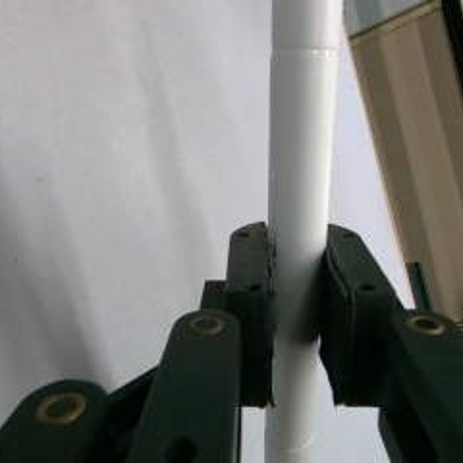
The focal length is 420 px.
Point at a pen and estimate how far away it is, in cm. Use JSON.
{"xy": [301, 193], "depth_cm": 8.1}
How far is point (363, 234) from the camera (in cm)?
36.6
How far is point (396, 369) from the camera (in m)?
0.063
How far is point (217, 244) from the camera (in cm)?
19.4
